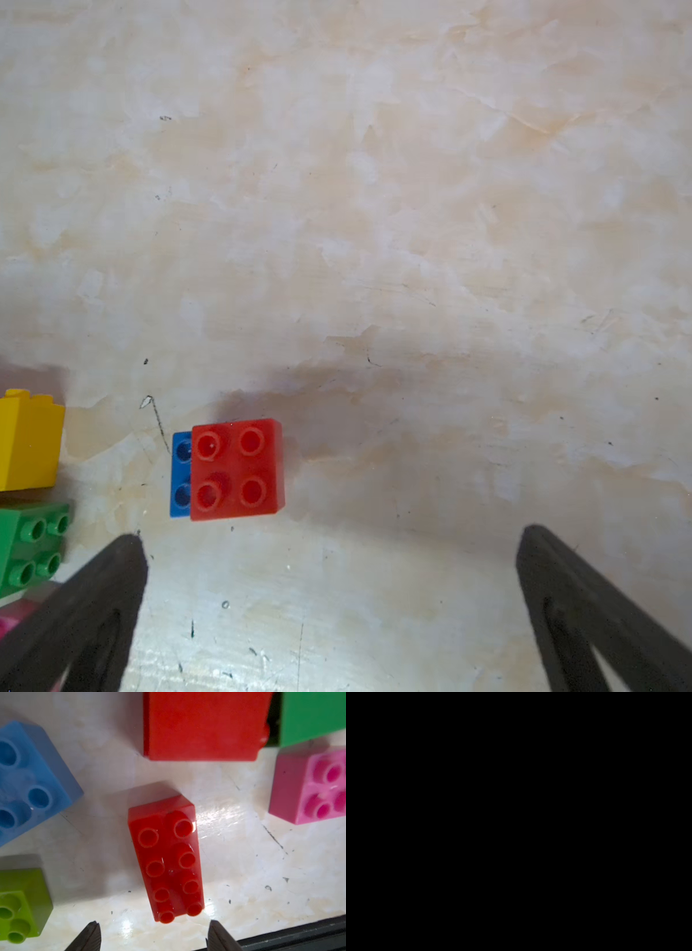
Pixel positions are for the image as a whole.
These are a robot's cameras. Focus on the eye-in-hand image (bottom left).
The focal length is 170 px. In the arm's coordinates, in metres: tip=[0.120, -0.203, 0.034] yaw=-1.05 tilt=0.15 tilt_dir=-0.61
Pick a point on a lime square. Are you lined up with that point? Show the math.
Lime square: at (4, 906)
Where the gripper would land: (146, 897)
Offset right in the image ~ -0.070 m
Offset up in the image ~ 0.025 m, after correcting for the viewing angle (in raw pixels, the point is below the landing spot)
Image right, in the arm's axes = (cos(yaw), sin(yaw)) = (cos(-1.05), sin(-1.05)) = (0.498, -0.867)
Image up, in the arm's axes = (-sin(yaw), cos(yaw)) = (0.867, 0.498)
Move = offset right * image right + offset up * image up = -0.070 * (0.498, -0.867) + 0.025 * (0.867, 0.498) = (-0.013, 0.073) m
New position = tip + move = (0.120, -0.203) + (-0.013, 0.073) = (0.107, -0.130) m
Distance to move = sqrt((-0.013)**2 + 0.073**2) = 0.074 m
Lined up (within 0.02 m)? 0.074 >= 0.02, so no
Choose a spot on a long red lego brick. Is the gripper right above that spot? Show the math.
Long red lego brick: at (166, 859)
Where the gripper would land: (146, 897)
Offset right in the image ~ 0.009 m
Offset up in the image ~ 0.041 m
Image right, in the arm's axes = (cos(yaw), sin(yaw)) = (cos(-1.05), sin(-1.05)) = (0.498, -0.867)
Image up, in the arm's axes = (-sin(yaw), cos(yaw)) = (0.867, 0.498)
Move = offset right * image right + offset up * image up = 0.009 * (0.498, -0.867) + 0.041 * (0.867, 0.498) = (0.040, 0.013) m
New position = tip + move = (0.120, -0.203) + (0.040, 0.013) = (0.160, -0.190) m
Distance to move = sqrt(0.040**2 + 0.013**2) = 0.042 m
Lined up (within 0.02 m)? 0.042 >= 0.02, so no
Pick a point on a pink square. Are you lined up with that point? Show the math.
Pink square: at (319, 784)
Where the gripper would land: (146, 897)
Offset right in the image ~ 0.083 m
Offset up in the image ~ 0.074 m
Image right, in the arm's axes = (cos(yaw), sin(yaw)) = (cos(-1.05), sin(-1.05)) = (0.498, -0.867)
Image up, in the arm's axes = (-sin(yaw), cos(yaw)) = (0.867, 0.498)
Move = offset right * image right + offset up * image up = 0.083 * (0.498, -0.867) + 0.074 * (0.867, 0.498) = (0.105, -0.035) m
New position = tip + move = (0.120, -0.203) + (0.105, -0.035) = (0.225, -0.238) m
Distance to move = sqrt(0.105**2 + (-0.035)**2) = 0.111 m
Lined up (within 0.02 m)? 0.111 >= 0.02, so no
